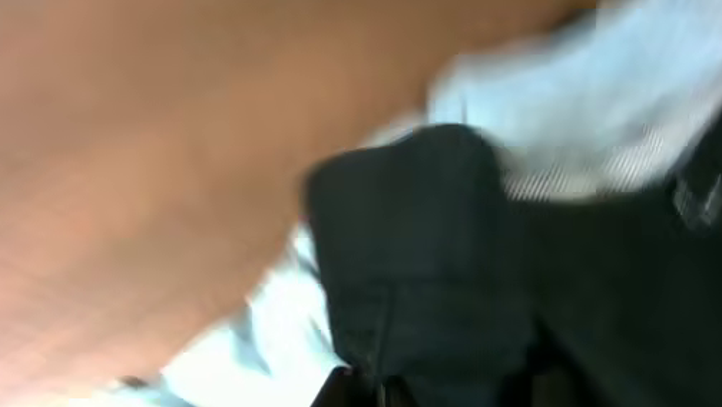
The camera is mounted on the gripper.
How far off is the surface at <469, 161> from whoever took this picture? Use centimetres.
about 24.7 cm
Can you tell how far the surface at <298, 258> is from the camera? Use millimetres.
about 237 mm
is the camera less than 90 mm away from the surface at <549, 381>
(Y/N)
N
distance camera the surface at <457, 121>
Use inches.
about 10.0 in
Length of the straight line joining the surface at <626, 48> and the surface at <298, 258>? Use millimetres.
about 216 mm
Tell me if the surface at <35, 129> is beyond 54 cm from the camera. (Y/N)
N
